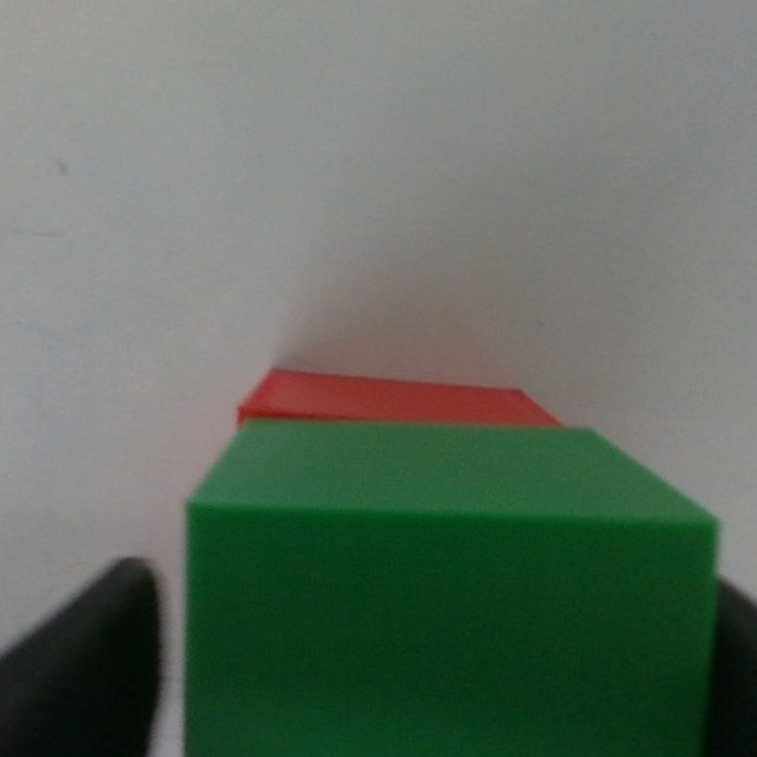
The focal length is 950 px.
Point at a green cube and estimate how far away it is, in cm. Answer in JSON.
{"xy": [453, 589], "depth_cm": 8.8}
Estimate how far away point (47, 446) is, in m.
0.181
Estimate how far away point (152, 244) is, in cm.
17.8
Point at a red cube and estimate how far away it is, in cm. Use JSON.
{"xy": [394, 398], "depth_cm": 17.1}
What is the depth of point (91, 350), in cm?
18.0
